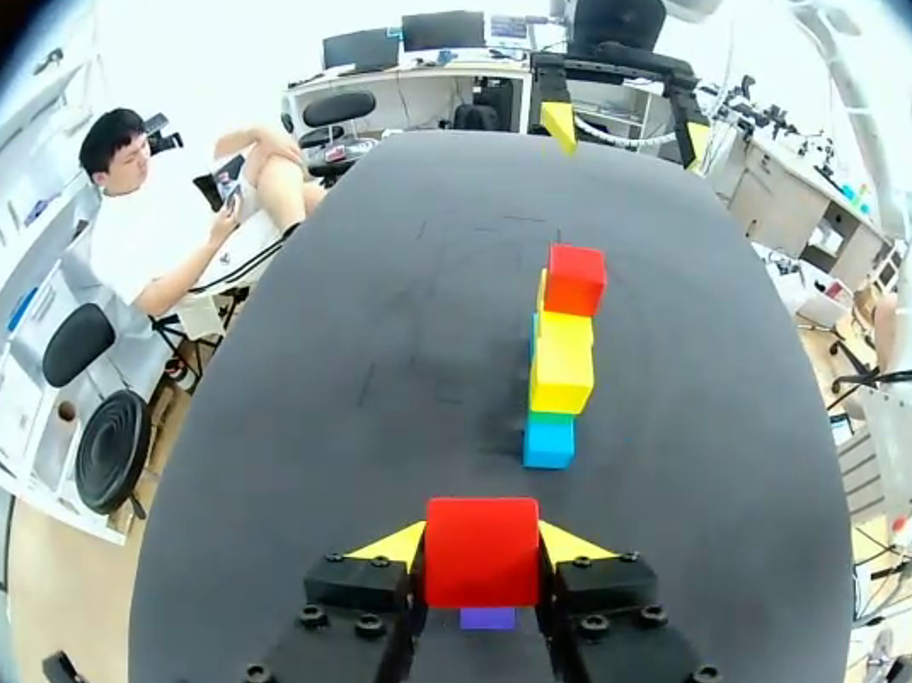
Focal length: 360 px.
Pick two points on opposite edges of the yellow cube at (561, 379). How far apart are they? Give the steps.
Physical size ≈ 4.4 cm
Edge pixels: (560, 413), (563, 334)
Size in the image = √((563 − 560)² + (413 − 334)²) = 79 px
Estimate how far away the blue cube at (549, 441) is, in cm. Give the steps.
Physical size ≈ 3.2 cm
Edge pixels: (524, 441), (573, 441)
Size in the image = 573 − 524 = 49 px
Depth = focal length × physical size / size in the image = 360 × 3.2 / 49 = 23.5 cm
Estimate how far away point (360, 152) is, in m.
1.114
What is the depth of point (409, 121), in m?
2.329
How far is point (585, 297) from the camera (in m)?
0.191
